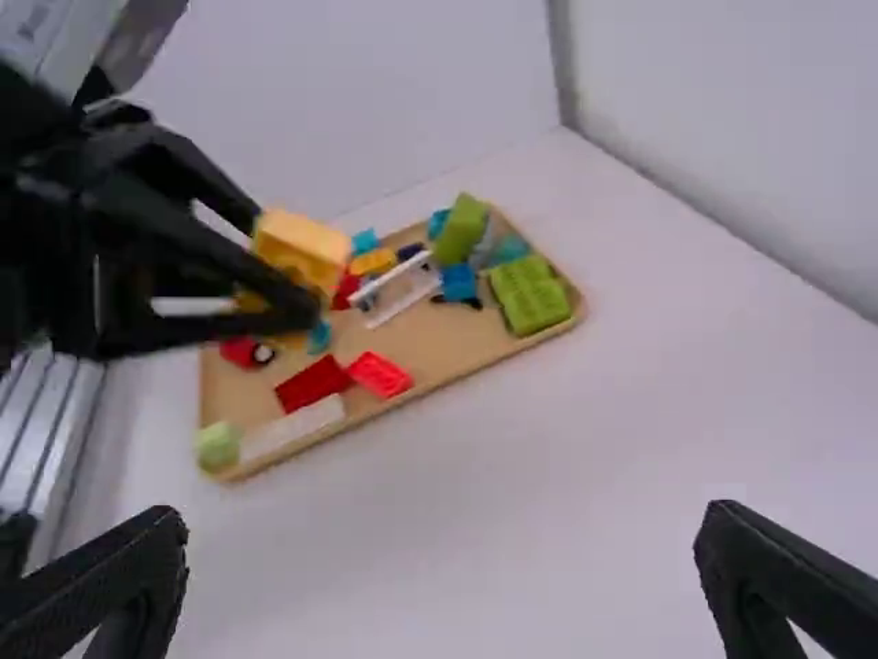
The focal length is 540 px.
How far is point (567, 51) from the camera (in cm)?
73.7
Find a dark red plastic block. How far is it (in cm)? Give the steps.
Position in the image: (312, 383)
Edges: (282, 405), (342, 368)
Apparent size = √((342 - 282)² + (405 - 368)²) = 70 px
Physical size ≈ 6.4 cm
Distance from the camera = focal length · physical size / apparent size = 540 · 6.4 / 70 = 49.4 cm
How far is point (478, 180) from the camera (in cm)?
74.2
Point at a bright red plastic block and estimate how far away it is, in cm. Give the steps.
Position in the image: (377, 375)
Edges: (369, 391), (390, 359)
Apparent size = √((390 - 369)² + (391 - 359)²) = 38 px
Physical size ≈ 3.6 cm
Distance from the camera = focal length · physical size / apparent size = 540 · 3.6 / 38 = 51.2 cm
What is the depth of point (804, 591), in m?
0.067
